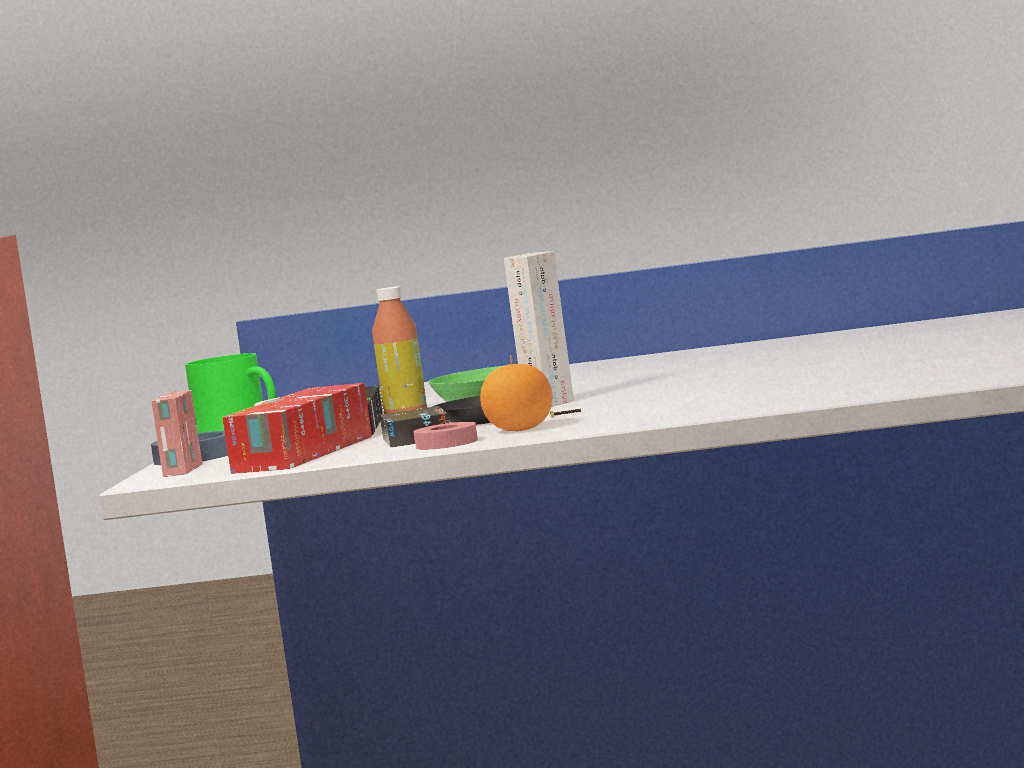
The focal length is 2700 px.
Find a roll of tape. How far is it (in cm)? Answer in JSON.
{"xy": [445, 435], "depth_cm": 298.9}
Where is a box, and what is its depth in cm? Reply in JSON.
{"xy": [409, 422], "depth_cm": 306.2}
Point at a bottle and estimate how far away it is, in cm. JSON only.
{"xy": [397, 354], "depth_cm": 331.2}
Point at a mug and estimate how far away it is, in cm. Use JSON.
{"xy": [225, 387], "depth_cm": 333.9}
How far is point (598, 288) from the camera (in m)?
3.713
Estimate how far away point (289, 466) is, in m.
2.993
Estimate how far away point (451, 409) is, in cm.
314.6
